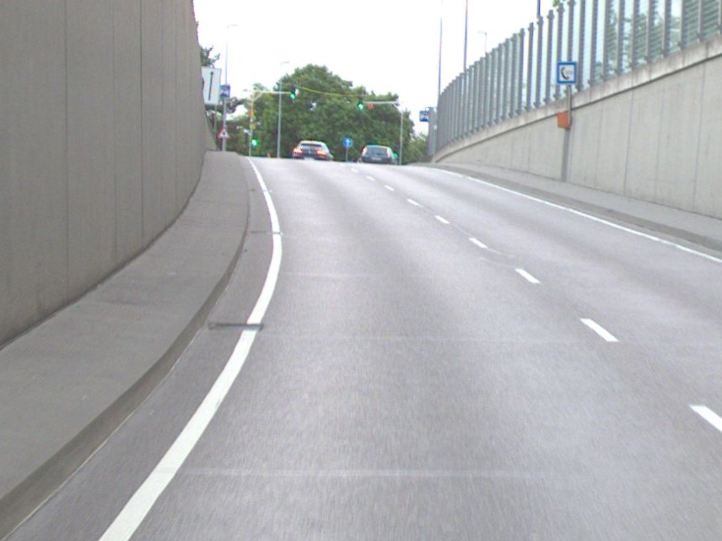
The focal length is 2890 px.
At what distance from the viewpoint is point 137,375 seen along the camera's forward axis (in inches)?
737

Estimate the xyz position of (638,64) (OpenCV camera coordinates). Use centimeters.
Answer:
(665, -492, 6911)

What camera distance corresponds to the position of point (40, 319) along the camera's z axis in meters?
20.6

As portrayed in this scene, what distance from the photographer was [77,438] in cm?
1479

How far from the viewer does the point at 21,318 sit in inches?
772

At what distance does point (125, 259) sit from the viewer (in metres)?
27.5

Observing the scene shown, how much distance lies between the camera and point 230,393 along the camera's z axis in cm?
1926

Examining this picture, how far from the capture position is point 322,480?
573 inches

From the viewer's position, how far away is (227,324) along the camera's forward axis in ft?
84.5

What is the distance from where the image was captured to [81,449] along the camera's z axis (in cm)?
1432
